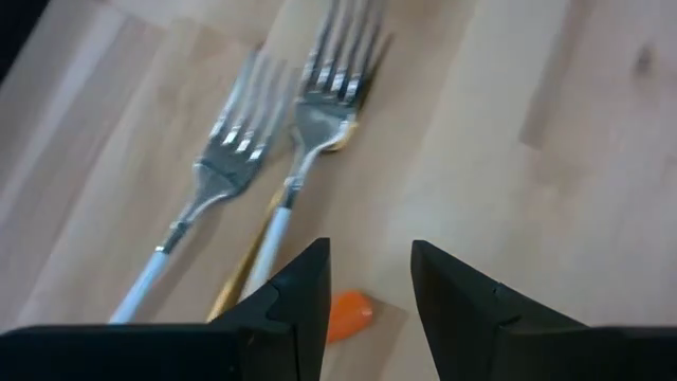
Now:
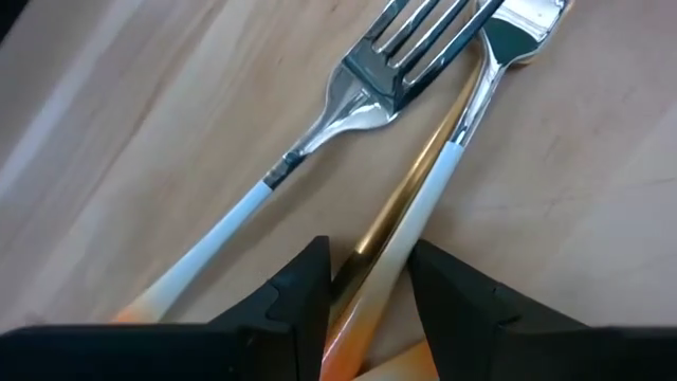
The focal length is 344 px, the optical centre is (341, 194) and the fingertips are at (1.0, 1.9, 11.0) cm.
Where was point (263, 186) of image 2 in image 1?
[161, 253]
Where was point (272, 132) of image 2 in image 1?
[160, 215]
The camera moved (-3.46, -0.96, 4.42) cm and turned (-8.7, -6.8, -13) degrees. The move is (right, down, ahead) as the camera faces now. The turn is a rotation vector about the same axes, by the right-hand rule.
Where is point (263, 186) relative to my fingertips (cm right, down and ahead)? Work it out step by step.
In image 1: (161, 253)
Lens distortion: small
Corrected for the turn = (161, 253) rotated by (8.7, 6.8, 13) degrees = (208, 164)
Parallax in x = 208 - 263 = -55 px
Pixels from centre = 208 - 341 = -133 px
Depth = (focal length × move right - pixels from centre × move ahead) / parallax = (344 × (-3.46) - (-133) × 4.42) / (-55) = (-1190.24 - (-587.86)) / (-55) = -602.38 / (-55) = 11.0 cm
Right of the camera = (x - centre x) × depth / focal length = (263 - 341) × 11.0 / 344 = -2.5 cm
Down from the camera = (y - centre y) × depth / focal length = (186 - 194) × 11.0 / 344 = -0.3 cm
Offset = (right, down, depth) - fingertips = (-2.5, -0.3, 11.0) - (1.0, 1.9, 11.0) = (-3.5, -2.2, 0.0) cm
Is that point where the fingertips would close? no
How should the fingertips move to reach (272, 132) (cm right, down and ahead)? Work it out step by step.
In image 1: (160, 215)
Lens distortion: small
Corrected for the turn = (160, 215) rotated by (8.7, 6.8, 13) degrees = (213, 128)
Parallax in x = 213 - 272 = -59 px
Pixels from centre = 213 - 341 = -128 px
Depth = (focal length × move right - pixels from centre × move ahead) / parallax = (344 × (-3.46) - (-128) × 4.42) / (-59) = (-1190.24 - (-565.76)) / (-59) = -624.48 / (-59) = 10.6 cm
Right of the camera = (x - centre x) × depth / focal length = (272 - 341) × 10.6 / 344 = -2.1 cm
Down from the camera = (y - centre y) × depth / focal length = (132 - 194) × 10.6 / 344 = -1.9 cm
Offset = (right, down, depth) - fingertips = (-2.1, -1.9, 10.6) - (1.0, 1.9, 11.0) = (-3.1, -3.8, -0.4) cm
Is that point where the fingertips would close? no
